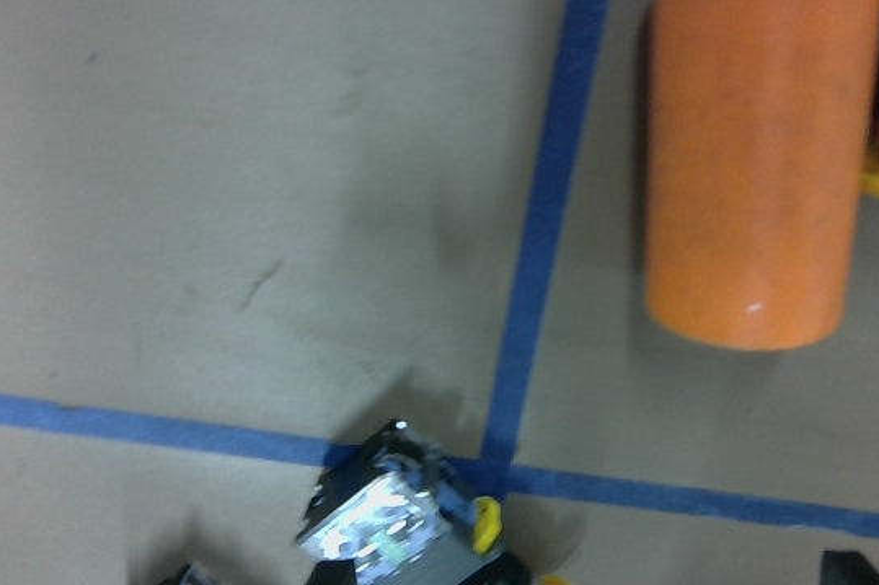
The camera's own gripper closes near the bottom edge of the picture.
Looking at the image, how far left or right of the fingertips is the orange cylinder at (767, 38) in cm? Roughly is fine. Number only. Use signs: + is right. 3
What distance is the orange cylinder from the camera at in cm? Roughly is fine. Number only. 15
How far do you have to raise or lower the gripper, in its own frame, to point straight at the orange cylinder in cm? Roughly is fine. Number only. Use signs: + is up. 11
